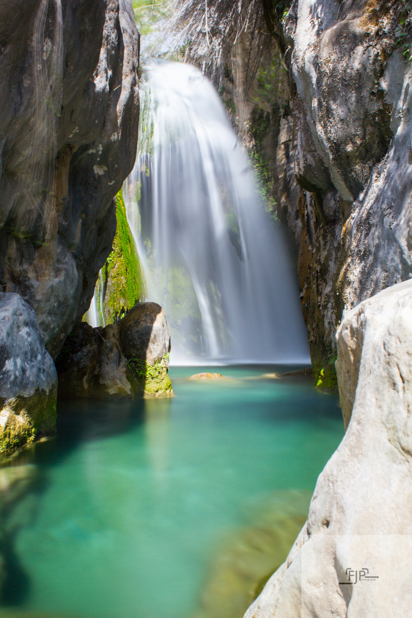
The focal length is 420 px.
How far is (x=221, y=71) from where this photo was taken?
17438 mm

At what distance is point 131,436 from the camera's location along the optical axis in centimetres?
542

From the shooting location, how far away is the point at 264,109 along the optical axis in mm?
16500

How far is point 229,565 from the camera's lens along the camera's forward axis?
256cm

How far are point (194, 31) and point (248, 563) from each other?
9940 millimetres

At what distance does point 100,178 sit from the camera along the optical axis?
7.19m

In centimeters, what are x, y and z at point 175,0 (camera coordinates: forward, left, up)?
(940, 68, 686)

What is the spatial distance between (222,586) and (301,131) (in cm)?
783

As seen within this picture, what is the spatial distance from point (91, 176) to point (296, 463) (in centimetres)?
546

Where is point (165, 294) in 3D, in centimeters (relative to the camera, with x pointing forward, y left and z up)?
(1706, 163, 57)

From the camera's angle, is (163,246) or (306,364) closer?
(306,364)

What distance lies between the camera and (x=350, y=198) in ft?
21.9

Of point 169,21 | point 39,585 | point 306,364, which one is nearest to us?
point 39,585

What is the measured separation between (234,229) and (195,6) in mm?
10077

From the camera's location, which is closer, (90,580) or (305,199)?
(90,580)

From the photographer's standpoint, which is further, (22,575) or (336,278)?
(336,278)

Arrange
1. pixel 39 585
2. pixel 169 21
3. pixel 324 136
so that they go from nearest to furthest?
pixel 39 585
pixel 324 136
pixel 169 21

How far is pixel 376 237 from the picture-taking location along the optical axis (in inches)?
214

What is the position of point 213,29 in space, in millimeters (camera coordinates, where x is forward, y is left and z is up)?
(9406, -159, 6216)

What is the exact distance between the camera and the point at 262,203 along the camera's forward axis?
1814 cm

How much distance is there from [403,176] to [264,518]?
4.05 m

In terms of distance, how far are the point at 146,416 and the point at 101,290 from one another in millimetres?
6149

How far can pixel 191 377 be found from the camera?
10.6 metres
